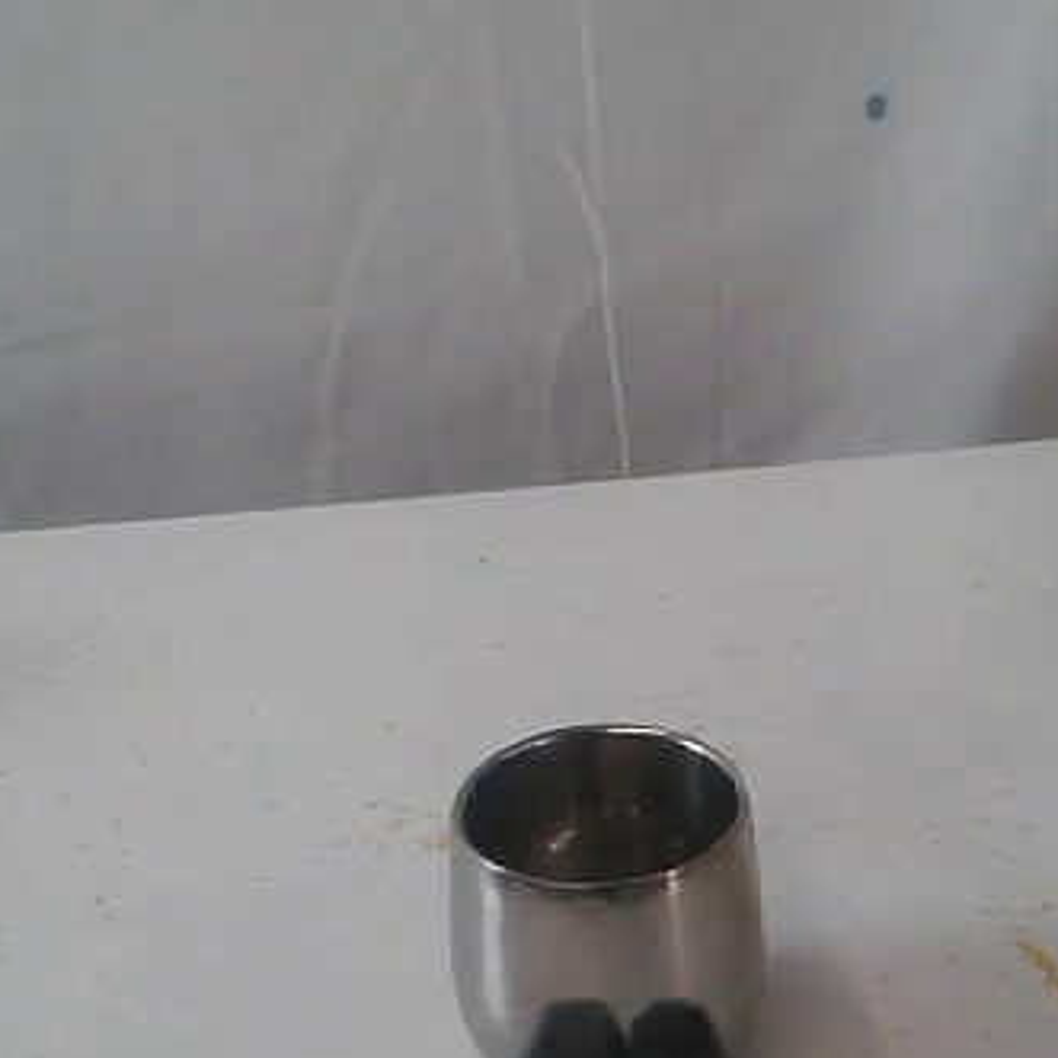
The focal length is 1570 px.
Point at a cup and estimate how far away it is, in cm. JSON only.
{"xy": [602, 845], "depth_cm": 38.6}
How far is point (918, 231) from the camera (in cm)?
74.3
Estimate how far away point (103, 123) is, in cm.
70.4
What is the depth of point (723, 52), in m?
0.704
